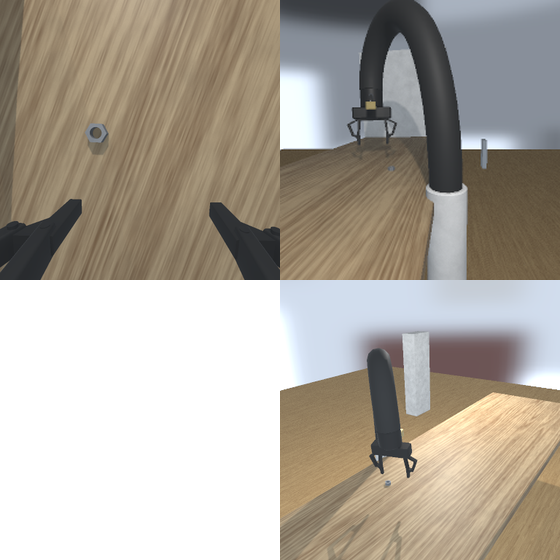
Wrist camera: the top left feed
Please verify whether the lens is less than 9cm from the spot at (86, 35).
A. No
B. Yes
A
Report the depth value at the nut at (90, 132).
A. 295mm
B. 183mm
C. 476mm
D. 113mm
B
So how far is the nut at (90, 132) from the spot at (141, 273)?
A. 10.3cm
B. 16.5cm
B
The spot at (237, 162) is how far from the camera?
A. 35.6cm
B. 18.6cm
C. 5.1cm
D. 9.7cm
B
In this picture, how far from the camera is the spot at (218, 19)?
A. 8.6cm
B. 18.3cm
B
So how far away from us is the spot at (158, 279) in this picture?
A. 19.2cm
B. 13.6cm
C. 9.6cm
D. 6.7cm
A
